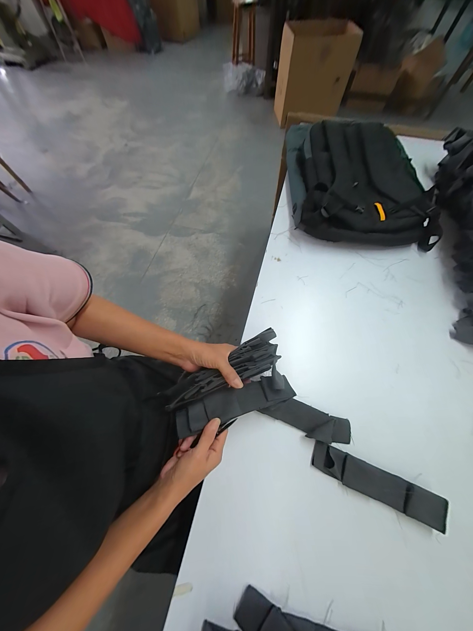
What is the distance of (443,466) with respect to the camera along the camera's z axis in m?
0.359

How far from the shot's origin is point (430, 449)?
14.61 inches

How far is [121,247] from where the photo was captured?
170.3cm

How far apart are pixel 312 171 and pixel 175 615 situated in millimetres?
927

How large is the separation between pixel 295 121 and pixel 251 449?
45.89 inches

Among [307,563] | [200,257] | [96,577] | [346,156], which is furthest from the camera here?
[200,257]

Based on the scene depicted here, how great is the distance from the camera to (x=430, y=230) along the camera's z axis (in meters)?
0.542

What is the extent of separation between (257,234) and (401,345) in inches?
53.82

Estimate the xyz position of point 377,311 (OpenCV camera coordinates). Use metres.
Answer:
(0.339, -0.010, 0.486)

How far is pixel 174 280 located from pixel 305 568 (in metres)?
1.493

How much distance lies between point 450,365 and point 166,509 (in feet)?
1.936

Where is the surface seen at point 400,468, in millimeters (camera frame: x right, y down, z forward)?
(291, 272, 359)

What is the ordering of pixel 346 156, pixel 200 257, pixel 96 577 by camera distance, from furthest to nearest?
pixel 200 257 > pixel 346 156 > pixel 96 577

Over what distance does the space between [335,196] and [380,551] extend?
697mm

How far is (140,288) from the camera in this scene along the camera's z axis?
59.63 inches

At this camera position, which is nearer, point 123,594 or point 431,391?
point 431,391

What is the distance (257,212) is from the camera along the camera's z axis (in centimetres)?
171.9

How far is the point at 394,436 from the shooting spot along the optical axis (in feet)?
1.260

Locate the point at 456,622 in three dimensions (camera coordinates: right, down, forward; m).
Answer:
(0.306, 0.427, 0.281)

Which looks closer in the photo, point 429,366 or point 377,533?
point 377,533

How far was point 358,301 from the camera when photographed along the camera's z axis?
49.8 centimetres

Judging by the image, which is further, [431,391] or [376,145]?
[376,145]

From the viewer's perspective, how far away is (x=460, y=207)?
56.1 centimetres
